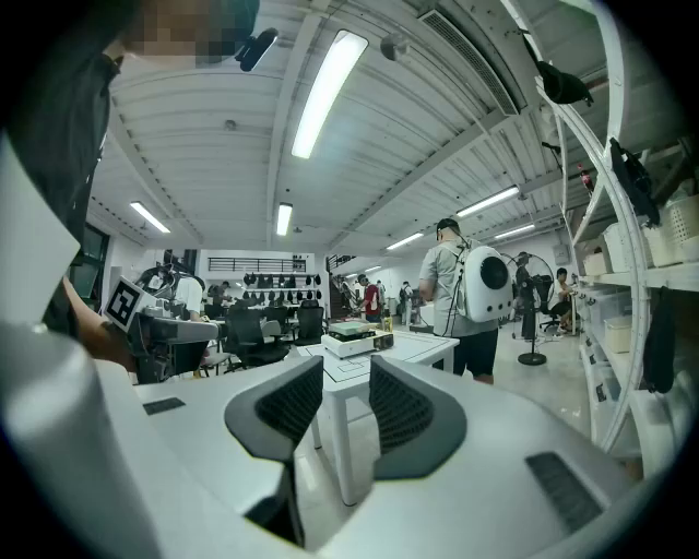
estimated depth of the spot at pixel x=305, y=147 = 1332 millimeters.
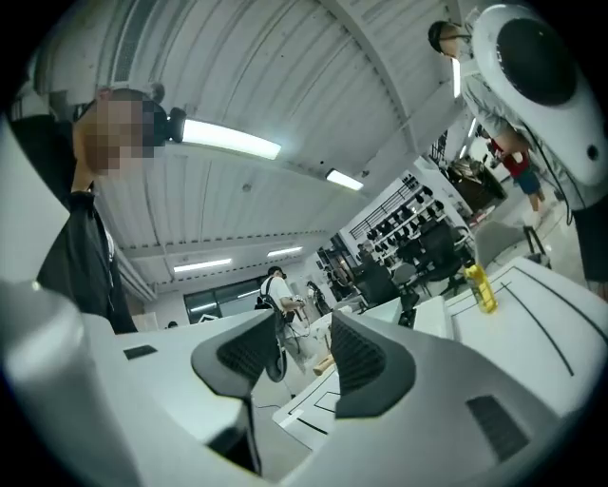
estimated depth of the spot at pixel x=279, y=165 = 1807 millimeters.
